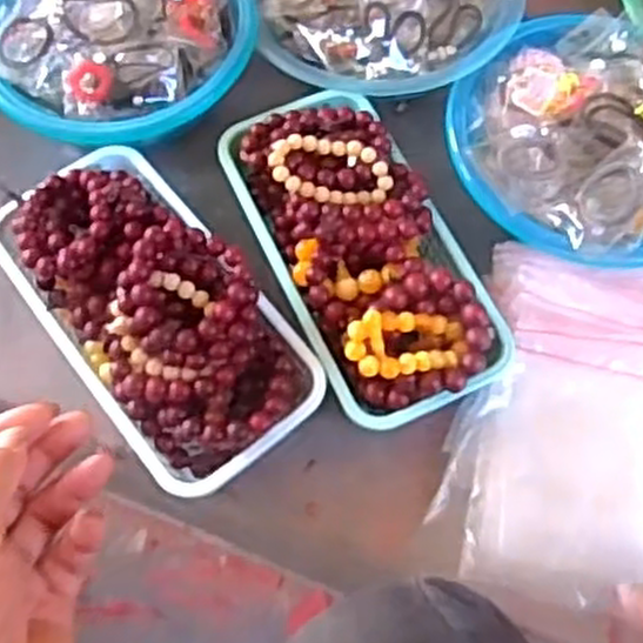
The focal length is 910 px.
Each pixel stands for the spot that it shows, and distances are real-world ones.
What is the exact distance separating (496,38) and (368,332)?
0.29 meters

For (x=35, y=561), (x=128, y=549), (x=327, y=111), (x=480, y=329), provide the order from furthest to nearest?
(x=128, y=549) > (x=327, y=111) > (x=480, y=329) > (x=35, y=561)

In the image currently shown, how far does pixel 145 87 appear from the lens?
69.2 cm

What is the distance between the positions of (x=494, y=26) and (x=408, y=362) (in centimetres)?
31.4

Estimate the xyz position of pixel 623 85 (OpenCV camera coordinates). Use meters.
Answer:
(0.236, -0.184, 0.686)

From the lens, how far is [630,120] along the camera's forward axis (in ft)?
2.19

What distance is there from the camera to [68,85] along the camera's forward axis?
68.8 cm

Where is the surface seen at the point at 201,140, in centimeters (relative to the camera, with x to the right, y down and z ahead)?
(-9.7, -14.8, 72.7)

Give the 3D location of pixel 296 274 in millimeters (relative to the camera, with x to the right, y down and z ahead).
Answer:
(-17, -35, 652)

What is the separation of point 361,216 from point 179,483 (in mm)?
215

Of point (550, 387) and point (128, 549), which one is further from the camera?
point (128, 549)

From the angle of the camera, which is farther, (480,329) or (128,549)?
(128,549)

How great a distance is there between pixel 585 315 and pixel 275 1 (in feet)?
1.19

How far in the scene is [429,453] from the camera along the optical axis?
0.66 m

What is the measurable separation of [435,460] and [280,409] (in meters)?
0.13

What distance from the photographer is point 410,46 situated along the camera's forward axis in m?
0.72

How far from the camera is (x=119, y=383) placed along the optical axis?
0.61 meters

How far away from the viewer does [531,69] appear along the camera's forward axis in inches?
27.17

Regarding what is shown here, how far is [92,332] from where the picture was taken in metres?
0.64

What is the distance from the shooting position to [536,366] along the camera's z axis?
0.67 m

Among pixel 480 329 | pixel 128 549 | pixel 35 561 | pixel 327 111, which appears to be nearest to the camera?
pixel 35 561

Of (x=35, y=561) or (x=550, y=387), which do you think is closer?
(x=35, y=561)

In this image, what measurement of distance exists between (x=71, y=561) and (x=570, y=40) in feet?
1.81
